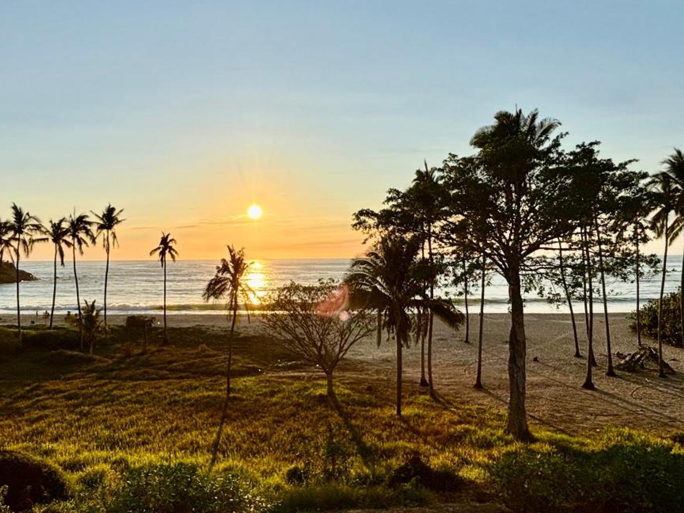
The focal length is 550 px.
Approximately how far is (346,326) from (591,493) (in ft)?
69.8

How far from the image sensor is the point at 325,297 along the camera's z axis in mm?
33190

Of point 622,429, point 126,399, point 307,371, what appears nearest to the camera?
point 622,429

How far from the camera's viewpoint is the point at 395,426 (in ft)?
85.0

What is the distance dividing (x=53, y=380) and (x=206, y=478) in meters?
30.2

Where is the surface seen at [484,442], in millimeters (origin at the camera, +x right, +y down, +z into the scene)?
(5666, 7589, 22638)

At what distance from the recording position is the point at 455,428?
25405mm

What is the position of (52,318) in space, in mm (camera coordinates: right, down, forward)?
(-33595, 7288, 60756)

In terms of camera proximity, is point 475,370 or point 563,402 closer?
point 563,402

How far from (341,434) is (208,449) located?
5.99 metres

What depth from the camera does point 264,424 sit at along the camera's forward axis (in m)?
25.9

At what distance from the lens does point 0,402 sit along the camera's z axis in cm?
2969

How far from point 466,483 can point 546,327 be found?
56684 millimetres

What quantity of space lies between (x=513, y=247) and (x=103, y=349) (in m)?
41.4

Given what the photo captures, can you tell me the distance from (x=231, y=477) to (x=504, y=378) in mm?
32360

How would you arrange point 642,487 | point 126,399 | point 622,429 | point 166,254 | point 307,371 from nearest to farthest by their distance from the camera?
point 642,487 → point 622,429 → point 126,399 → point 307,371 → point 166,254

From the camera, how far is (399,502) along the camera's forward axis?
1371 centimetres

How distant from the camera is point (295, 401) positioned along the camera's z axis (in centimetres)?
3114

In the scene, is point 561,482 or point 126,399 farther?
point 126,399

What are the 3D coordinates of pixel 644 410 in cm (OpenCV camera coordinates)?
(1627, 846, 3103)

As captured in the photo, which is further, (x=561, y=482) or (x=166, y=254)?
(x=166, y=254)

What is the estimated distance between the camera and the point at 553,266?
2268cm

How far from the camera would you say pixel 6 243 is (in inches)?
2106
